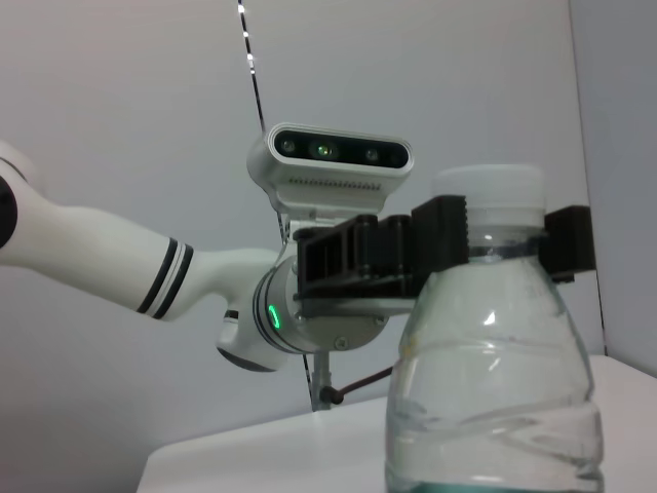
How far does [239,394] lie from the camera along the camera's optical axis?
0.765 meters

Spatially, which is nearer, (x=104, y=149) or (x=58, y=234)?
(x=58, y=234)

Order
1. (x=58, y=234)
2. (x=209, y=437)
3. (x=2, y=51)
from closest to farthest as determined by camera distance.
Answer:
(x=58, y=234), (x=2, y=51), (x=209, y=437)

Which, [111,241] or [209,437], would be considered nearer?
[111,241]

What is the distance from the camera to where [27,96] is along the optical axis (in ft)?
2.216

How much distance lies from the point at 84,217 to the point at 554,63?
62.0 centimetres

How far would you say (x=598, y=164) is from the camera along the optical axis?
778 mm

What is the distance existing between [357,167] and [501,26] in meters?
0.558

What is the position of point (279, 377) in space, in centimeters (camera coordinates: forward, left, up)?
(77.4, 6.9, -16.1)

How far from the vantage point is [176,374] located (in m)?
0.746

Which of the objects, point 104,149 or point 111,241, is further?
point 104,149

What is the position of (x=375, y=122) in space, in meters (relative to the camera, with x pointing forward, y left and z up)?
(0.758, -0.048, 0.153)

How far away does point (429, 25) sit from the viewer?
0.754 metres

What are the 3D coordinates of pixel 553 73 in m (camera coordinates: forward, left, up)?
(0.791, -0.275, 0.220)

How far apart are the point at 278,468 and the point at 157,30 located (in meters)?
0.491

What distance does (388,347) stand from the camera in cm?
79.6

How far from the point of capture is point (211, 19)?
2.302 ft

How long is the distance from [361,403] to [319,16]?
0.474 meters

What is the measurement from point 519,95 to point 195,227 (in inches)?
17.08

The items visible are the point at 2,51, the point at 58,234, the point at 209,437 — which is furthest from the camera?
the point at 209,437

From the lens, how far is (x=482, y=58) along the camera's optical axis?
0.773 metres

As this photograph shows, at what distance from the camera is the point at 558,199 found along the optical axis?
2.662 ft

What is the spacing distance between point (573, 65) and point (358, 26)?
11.02 inches
